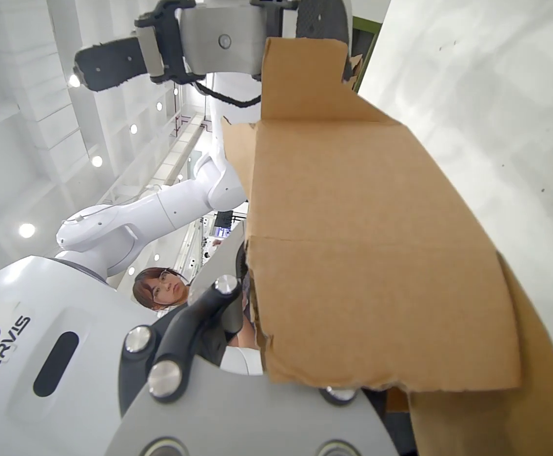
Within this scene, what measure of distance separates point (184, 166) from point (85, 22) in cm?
342.7

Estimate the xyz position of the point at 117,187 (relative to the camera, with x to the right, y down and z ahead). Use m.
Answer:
(-3.696, -0.947, 4.996)

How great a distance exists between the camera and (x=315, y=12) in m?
0.104

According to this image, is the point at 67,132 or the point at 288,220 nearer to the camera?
the point at 288,220

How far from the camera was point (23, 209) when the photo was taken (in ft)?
10.304

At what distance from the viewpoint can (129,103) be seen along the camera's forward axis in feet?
16.118

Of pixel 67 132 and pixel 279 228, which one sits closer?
pixel 279 228

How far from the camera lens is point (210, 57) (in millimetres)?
148

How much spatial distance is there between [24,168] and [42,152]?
0.393m

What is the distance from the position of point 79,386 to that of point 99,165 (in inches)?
225.79

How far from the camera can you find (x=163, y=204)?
1.504ft

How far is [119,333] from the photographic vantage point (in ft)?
0.984

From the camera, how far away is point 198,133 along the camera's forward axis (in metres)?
6.243

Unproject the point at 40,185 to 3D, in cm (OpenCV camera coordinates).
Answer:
(-397.3, -70.6, 341.6)

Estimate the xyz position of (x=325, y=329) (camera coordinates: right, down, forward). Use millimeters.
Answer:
(13, 27, 64)

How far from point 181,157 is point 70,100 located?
262.1 centimetres

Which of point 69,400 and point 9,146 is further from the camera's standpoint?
point 9,146

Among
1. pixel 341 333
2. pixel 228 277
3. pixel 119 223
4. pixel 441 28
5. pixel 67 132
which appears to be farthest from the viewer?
pixel 67 132

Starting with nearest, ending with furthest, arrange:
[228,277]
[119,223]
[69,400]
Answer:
[228,277]
[69,400]
[119,223]

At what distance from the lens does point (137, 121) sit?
5263 millimetres

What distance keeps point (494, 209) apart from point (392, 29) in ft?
1.115

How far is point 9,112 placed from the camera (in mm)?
2879

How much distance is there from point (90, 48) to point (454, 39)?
343 millimetres
